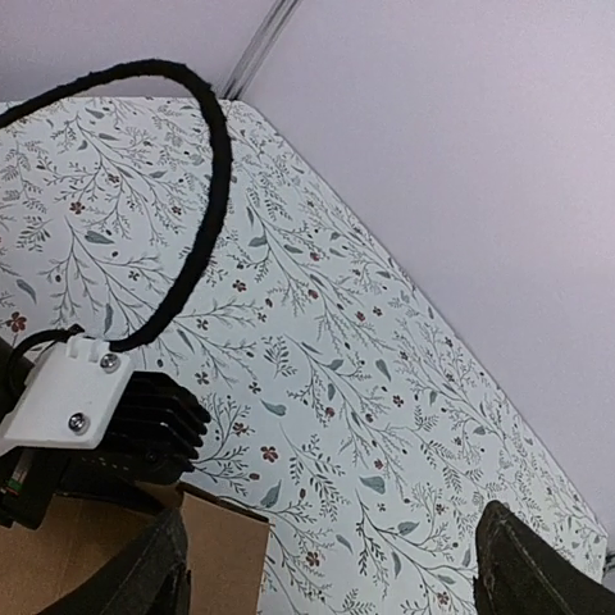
| the cardboard @ (228, 550) offset from the gripper tips along pointing direction | 5 cm |
| the floral cloth @ (363, 429) approach depth from the gripper tips | 30 cm |
| planar fingertip move to the cardboard @ (228, 550) | 5 cm left, 10 cm down |
| left or right from the gripper to the floral cloth @ (363, 429) | right |
